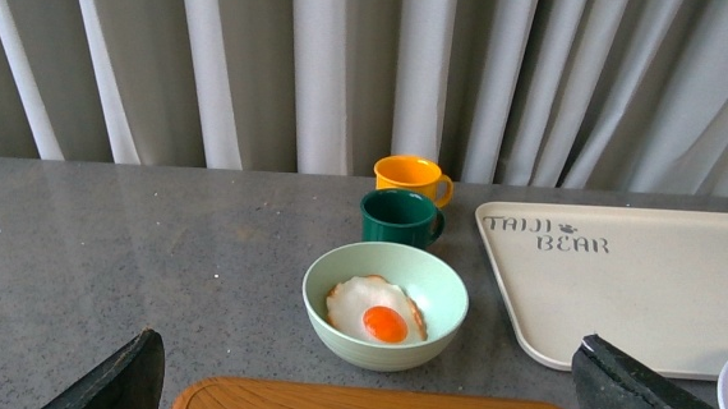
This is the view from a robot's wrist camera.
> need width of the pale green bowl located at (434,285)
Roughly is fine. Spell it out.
twelve centimetres
